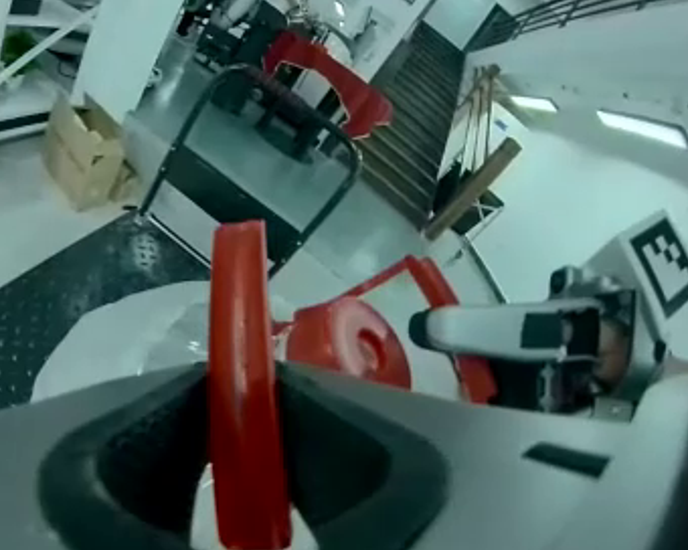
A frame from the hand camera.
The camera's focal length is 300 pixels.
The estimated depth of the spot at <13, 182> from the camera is 0.69 metres.
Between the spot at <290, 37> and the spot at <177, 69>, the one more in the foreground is the spot at <290, 37>.
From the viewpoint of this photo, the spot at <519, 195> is 4.28 metres away.
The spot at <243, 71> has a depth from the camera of 0.69 metres.
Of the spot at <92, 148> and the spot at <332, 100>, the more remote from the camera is the spot at <332, 100>.
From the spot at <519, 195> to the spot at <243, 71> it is 4.56 metres.
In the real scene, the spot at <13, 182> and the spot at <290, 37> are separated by 1.78 metres, point to point.
